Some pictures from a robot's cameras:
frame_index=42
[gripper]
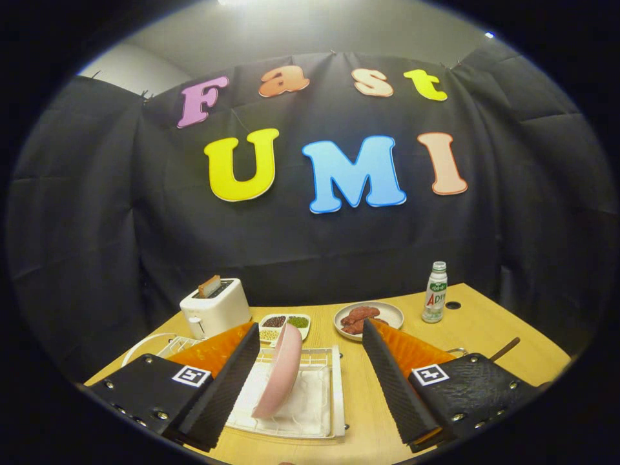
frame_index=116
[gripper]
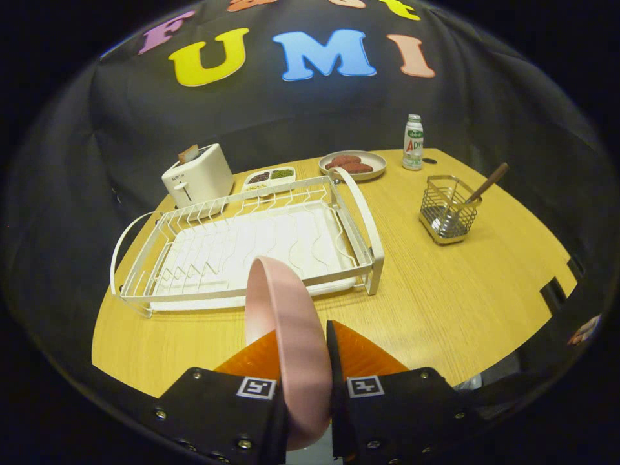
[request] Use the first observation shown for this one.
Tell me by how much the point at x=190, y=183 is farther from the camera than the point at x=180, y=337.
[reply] Around 0.394 meters deeper.
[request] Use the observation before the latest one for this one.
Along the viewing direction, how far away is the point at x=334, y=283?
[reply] The camera is 0.784 meters from the point at x=334, y=283.
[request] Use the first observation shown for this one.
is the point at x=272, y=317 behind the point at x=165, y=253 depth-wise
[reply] no
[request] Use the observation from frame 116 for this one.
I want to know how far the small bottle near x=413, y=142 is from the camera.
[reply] Somewhere near 0.514 meters.
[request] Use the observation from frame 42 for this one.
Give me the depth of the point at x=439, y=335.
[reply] That's 0.420 meters.
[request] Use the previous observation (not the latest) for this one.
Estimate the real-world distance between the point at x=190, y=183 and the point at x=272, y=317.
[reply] About 0.711 meters.
